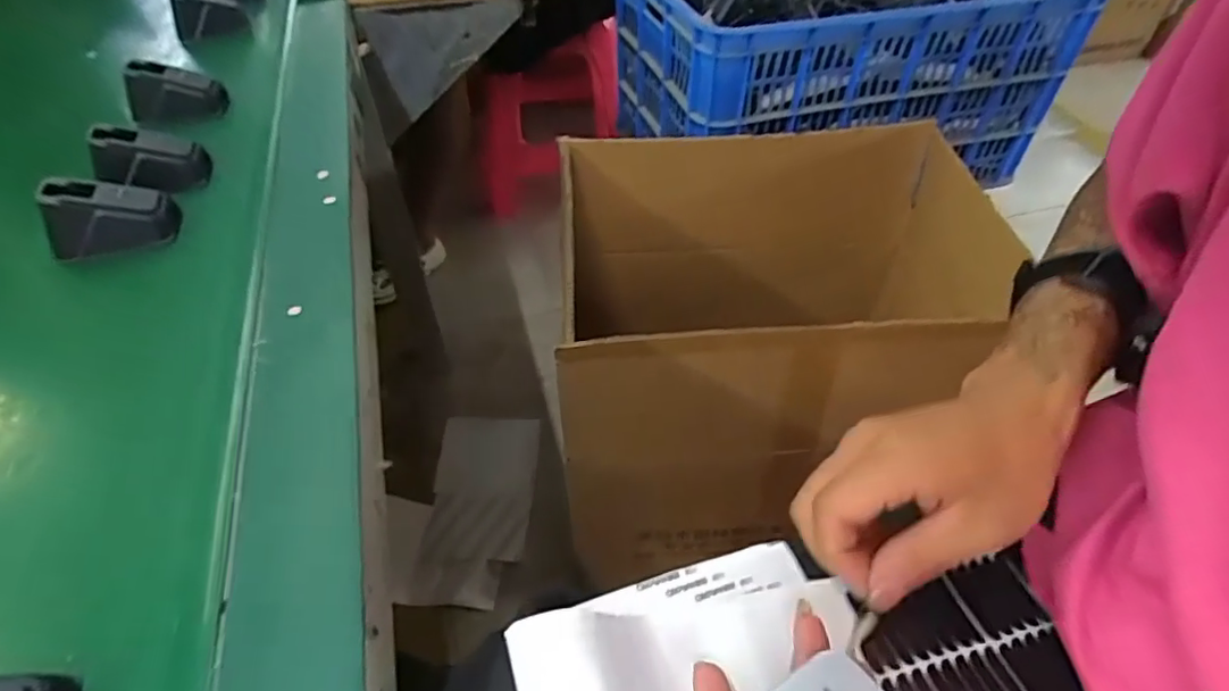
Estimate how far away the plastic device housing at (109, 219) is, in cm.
41.3
